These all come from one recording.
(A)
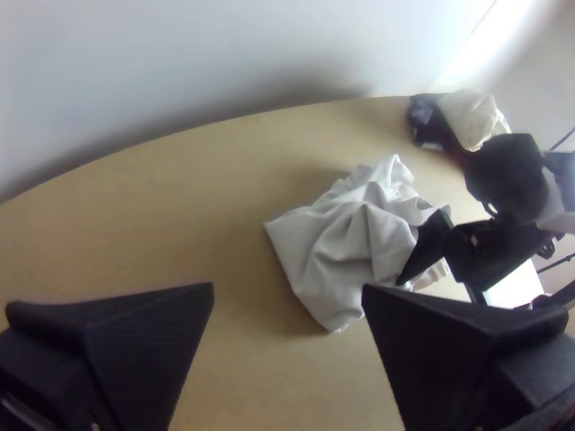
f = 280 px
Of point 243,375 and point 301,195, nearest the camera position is point 243,375.
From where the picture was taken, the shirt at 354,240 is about three hundred thirty-seven millimetres away.
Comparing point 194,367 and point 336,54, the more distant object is point 336,54.
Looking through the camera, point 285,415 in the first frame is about two hundred eighty-nine millimetres away.
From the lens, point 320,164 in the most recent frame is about four hundred eighty-three millimetres away.
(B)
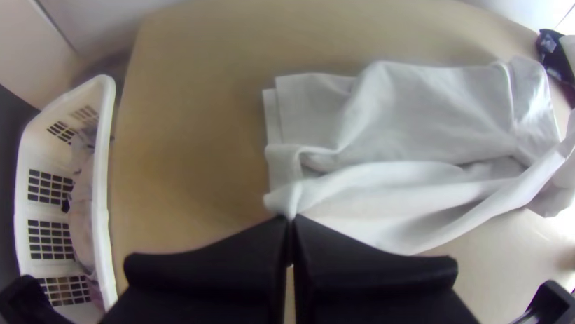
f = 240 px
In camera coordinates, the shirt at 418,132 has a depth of two hundred sixty-eight millimetres.
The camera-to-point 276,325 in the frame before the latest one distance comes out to three hundred forty-two millimetres.
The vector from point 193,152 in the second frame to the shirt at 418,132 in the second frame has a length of two hundred seventy-eight millimetres.
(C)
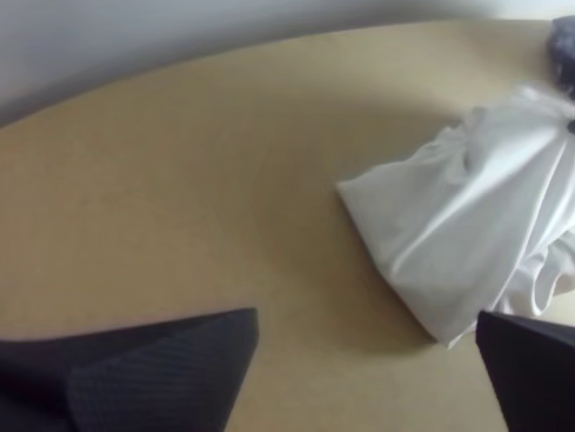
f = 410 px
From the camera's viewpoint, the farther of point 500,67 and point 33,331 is point 500,67.
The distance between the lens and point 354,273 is three hundred sixty-six millimetres.
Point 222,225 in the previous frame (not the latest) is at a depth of two hundred fifty-six millimetres.
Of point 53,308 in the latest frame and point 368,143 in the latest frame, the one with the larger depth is point 368,143 in the latest frame.
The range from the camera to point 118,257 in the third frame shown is three hundred forty-eight millimetres.
